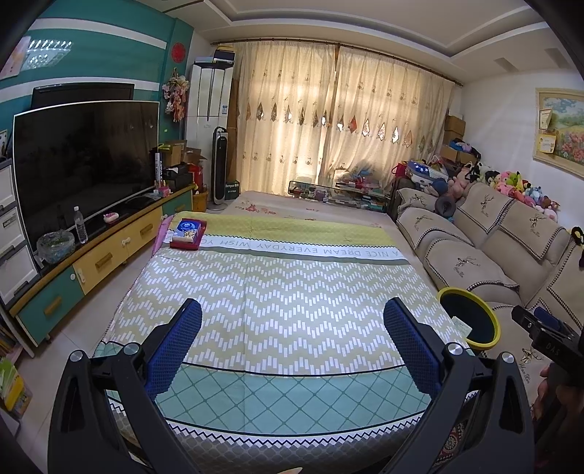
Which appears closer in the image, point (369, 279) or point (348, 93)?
point (369, 279)

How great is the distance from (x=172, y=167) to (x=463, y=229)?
2.94 metres

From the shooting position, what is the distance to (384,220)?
94.25 inches

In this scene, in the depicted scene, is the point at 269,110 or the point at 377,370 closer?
the point at 377,370

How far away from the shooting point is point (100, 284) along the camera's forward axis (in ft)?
3.86

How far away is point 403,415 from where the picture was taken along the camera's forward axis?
195 mm

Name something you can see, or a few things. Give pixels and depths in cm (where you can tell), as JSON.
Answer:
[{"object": "patterned tablecloth", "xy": [277, 291], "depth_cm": 39.6}, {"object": "blue tissue pack", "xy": [188, 233], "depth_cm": 48.5}, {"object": "TV", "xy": [84, 160]}]

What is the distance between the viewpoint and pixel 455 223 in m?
1.86

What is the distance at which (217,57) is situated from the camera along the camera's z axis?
1918 mm

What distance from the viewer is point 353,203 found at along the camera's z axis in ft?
8.77

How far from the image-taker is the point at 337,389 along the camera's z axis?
238 millimetres

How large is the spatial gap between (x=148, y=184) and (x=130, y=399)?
2.29 m

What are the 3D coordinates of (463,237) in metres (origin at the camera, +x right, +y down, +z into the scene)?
(1.545, -0.030, 1.575)

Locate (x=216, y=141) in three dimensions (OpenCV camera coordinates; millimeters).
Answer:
(-826, -1116, 2259)

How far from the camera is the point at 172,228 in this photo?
51.8 centimetres

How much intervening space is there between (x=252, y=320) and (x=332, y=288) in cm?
17.0

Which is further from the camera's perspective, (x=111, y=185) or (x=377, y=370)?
(x=111, y=185)

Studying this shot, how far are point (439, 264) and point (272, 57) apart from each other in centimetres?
306.0
